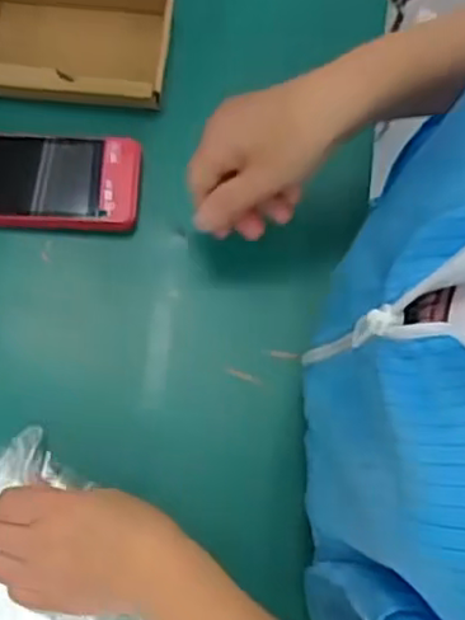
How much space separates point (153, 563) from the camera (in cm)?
42.0

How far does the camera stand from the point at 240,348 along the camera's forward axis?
21.39 inches

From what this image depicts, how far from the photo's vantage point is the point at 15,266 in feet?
1.74

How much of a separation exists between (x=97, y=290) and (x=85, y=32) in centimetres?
20.3

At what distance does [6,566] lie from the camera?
439 mm

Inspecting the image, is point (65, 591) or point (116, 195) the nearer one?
point (65, 591)

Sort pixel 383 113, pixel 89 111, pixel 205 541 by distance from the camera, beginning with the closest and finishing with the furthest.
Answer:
pixel 383 113 → pixel 205 541 → pixel 89 111

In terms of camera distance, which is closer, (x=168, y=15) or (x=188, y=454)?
(x=188, y=454)

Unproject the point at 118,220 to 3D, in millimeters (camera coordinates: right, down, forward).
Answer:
(-76, -60, 517)

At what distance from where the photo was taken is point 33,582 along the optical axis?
1.423ft

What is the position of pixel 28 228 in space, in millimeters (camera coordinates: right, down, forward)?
(-141, -57, 528)

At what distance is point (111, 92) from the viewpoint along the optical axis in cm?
53.9

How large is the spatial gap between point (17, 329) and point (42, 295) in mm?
29

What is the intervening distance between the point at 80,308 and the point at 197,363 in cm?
8.9

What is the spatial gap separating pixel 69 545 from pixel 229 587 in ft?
0.30

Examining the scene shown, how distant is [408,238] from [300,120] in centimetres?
12.9

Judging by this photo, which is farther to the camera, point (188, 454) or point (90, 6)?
point (90, 6)

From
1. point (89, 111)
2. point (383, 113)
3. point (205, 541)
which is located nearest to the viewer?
point (383, 113)

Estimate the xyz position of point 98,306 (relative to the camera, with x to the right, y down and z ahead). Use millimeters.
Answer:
(-93, -2, 533)

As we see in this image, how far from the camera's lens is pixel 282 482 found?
1.682ft

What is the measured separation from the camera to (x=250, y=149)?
434 mm

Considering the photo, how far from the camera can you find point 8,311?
52.4 cm

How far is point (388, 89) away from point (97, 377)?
26.0cm
